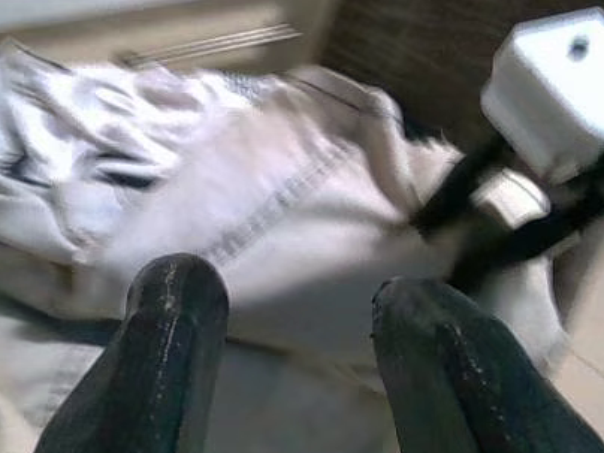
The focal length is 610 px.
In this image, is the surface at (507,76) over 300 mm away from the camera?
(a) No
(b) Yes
a
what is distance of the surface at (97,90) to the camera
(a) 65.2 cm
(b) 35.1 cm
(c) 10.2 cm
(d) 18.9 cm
b
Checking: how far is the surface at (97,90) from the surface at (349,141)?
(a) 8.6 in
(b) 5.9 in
b
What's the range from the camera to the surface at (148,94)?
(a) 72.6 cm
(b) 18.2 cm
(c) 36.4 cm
c
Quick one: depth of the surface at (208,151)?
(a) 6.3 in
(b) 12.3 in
b
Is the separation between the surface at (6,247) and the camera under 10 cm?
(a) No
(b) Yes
a
